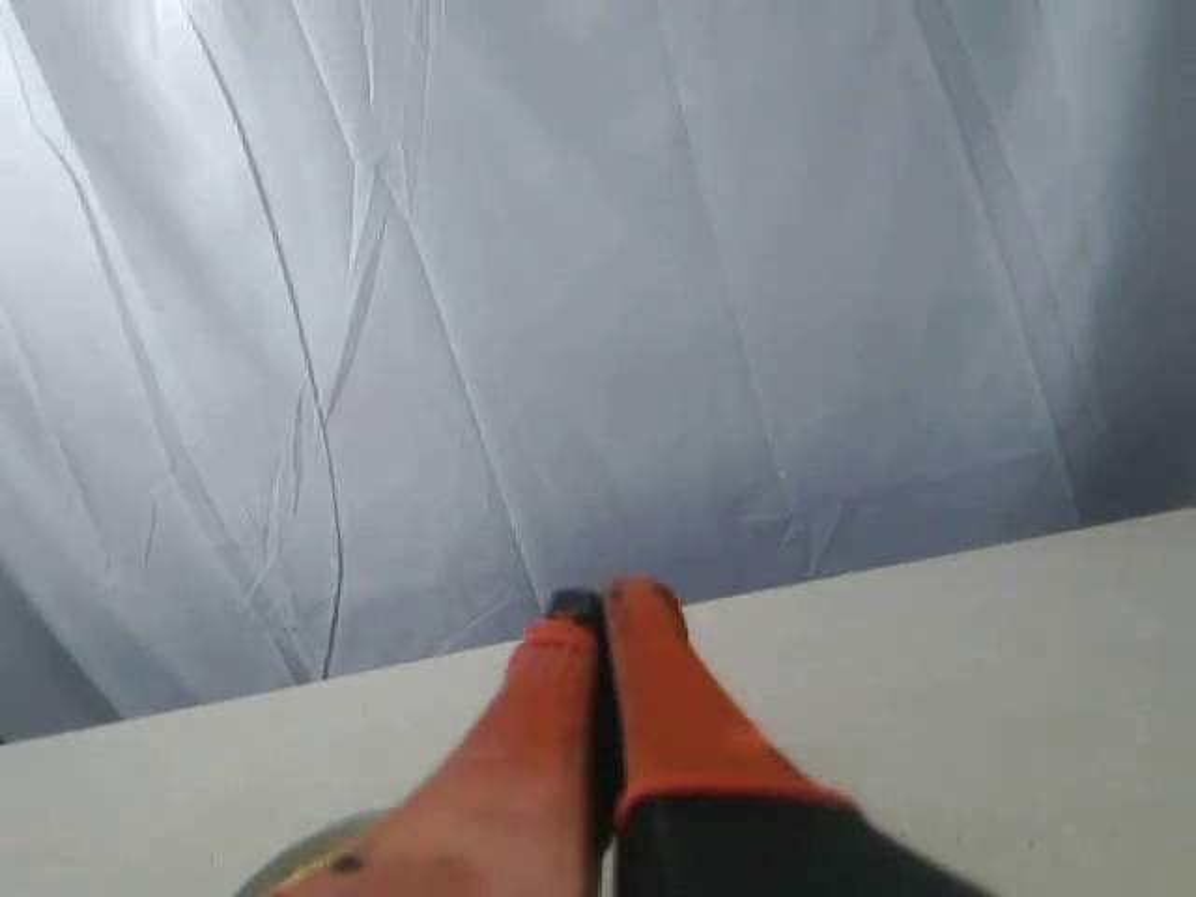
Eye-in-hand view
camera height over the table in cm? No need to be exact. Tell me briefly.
The camera is 32 centimeters above the table.
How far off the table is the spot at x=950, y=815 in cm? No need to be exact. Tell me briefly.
The spot at x=950, y=815 is 0 centimeters above the table.
